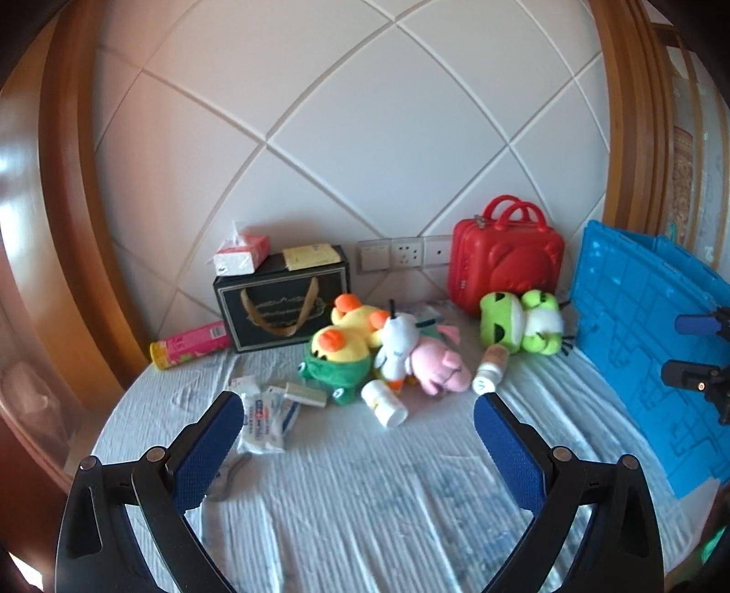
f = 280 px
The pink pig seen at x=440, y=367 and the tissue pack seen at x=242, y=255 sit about 407 millimeters from each other.
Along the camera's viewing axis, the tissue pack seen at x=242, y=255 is 489 millimeters out.
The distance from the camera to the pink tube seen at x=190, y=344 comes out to 549 millimeters.
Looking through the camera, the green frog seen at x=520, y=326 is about 520 millimeters away.
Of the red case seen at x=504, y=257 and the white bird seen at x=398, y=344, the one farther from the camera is the red case.
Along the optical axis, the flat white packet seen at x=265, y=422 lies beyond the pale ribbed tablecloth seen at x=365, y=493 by 69 millimeters.
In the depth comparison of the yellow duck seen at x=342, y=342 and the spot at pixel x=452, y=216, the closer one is the yellow duck seen at x=342, y=342.
